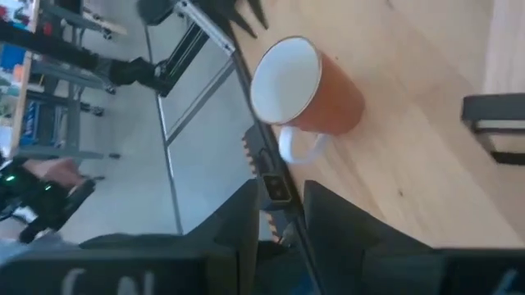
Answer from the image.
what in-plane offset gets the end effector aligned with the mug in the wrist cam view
right 3.1 cm, up 1.2 cm
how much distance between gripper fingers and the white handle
roughly 18.1 cm
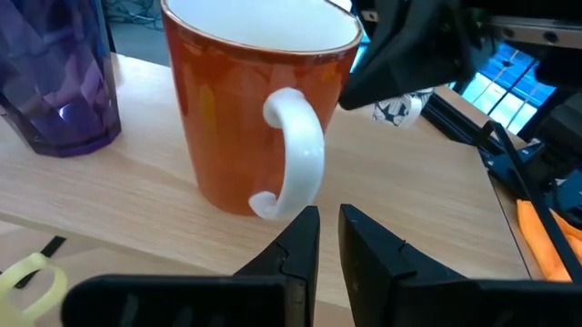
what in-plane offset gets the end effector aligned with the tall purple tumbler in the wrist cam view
left 14.9 cm, up 4.3 cm
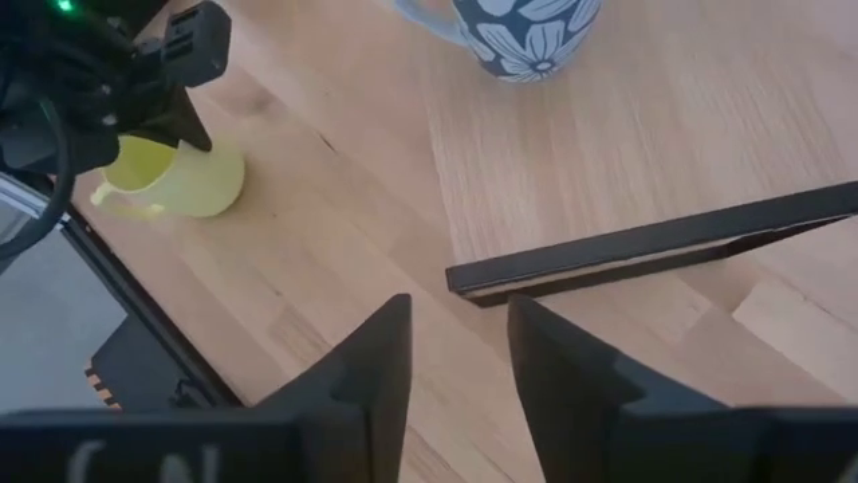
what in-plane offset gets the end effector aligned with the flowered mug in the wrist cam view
right 3.2 cm, up 7.5 cm
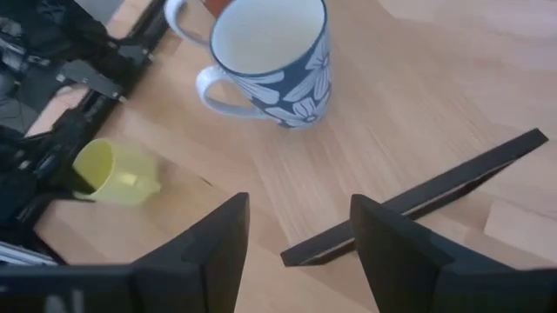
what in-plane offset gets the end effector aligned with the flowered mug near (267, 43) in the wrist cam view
left 1.8 cm, up 6.0 cm
